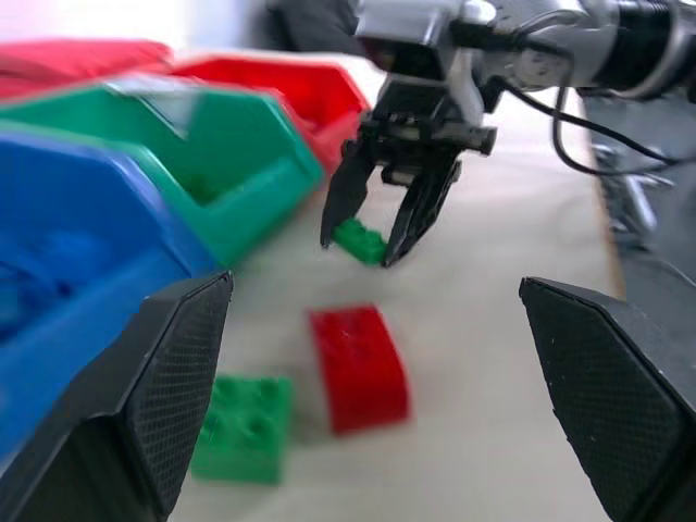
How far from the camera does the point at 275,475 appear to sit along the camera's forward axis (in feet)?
0.467

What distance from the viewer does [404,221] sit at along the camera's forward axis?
235 mm

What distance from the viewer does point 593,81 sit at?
272 mm

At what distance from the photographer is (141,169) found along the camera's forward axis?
0.185 metres

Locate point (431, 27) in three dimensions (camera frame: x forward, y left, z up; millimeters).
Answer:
(186, -37, 103)

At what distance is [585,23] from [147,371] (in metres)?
0.299

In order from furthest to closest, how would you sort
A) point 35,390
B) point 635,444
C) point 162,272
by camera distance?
1. point 162,272
2. point 35,390
3. point 635,444

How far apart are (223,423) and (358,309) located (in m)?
0.075

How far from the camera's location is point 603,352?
72mm

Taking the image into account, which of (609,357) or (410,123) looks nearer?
(609,357)

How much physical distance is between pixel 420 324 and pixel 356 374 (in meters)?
0.058

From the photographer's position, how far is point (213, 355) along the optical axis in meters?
0.090

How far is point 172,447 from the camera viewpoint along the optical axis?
68mm

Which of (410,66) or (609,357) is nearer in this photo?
(609,357)

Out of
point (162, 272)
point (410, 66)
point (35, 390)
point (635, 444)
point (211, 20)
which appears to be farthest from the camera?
point (211, 20)

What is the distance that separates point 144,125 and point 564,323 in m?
0.316

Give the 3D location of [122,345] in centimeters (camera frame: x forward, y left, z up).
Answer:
(6.6, 3.5, -1.3)

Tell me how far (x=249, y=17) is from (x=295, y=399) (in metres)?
1.049

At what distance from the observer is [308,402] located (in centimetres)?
17.3

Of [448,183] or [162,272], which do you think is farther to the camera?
[448,183]

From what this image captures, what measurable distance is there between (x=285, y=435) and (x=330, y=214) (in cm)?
13.9

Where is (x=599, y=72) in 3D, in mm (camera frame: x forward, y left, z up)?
(266, -159, 120)

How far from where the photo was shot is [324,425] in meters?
0.164
